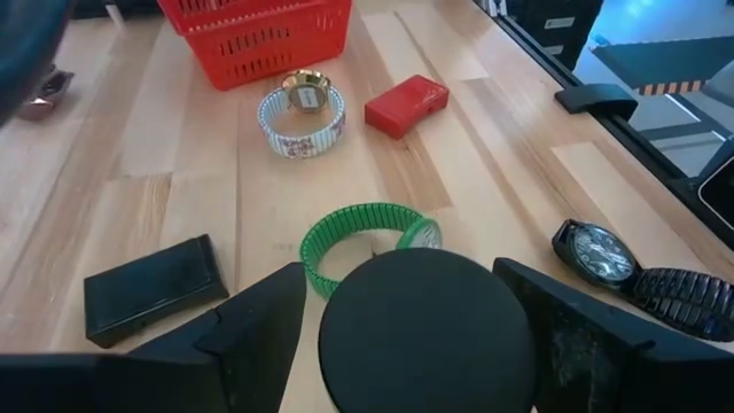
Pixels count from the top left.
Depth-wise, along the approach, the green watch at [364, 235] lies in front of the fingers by 0.103 meters.
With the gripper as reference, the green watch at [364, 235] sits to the left.
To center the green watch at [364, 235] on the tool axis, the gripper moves 0.014 meters to the left and 0.033 meters down.
